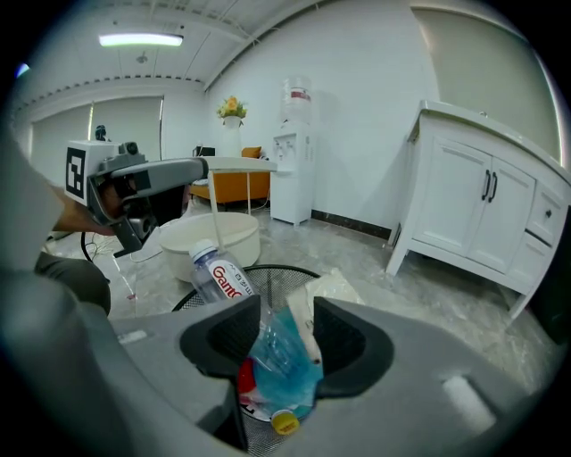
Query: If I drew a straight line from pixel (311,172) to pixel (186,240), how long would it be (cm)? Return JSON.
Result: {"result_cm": 110.0}
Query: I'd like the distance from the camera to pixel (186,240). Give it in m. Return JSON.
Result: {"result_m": 0.427}
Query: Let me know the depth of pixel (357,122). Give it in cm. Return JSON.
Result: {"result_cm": 84.0}
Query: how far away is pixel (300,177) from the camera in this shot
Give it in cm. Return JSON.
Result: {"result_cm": 104.5}
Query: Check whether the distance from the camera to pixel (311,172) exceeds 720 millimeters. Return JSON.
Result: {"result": true}
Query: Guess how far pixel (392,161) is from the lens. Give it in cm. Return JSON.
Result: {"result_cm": 77.8}
